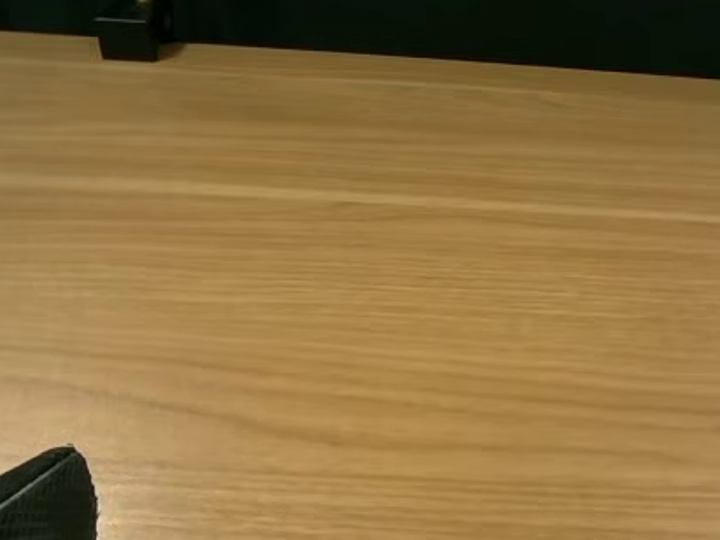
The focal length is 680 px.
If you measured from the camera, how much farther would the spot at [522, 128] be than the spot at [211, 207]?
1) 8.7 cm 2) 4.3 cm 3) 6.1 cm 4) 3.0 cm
1
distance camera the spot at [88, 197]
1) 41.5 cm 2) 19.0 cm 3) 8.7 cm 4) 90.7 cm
1
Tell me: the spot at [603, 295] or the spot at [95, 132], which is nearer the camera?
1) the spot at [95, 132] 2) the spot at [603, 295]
2
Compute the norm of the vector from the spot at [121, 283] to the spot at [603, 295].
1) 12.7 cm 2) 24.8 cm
2
